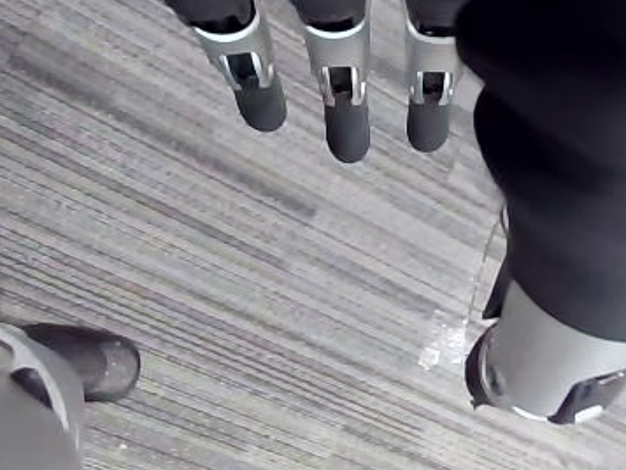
**Question:** Tell me if the spot at pixel (225, 455) is beyond 91 centimetres from the camera. (Y/N)
**Answer:** N

**Question:** Compute the depth of the spot at pixel (448, 467) in camera coordinates. Measure in centimetres.
**Answer:** 60.3

**Question:** Estimate the distance that separates the spot at pixel (190, 427) and the spot at pixel (225, 455). Measure in centimetres.
**Answer:** 4.5

**Question:** distance from camera to the spot at pixel (192, 449) in centimetres?
**Answer:** 56.2

**Question:** What distance separates the spot at pixel (449, 341) from the spot at pixel (421, 437) in centimetres?
**Answer:** 11.4

**Question:** How far back from the lens is the spot at pixel (190, 427) in centimetres?
**Answer:** 56.5

**Question:** Report the depth value at the spot at pixel (421, 437). Measure in centimetres.
**Answer:** 60.1

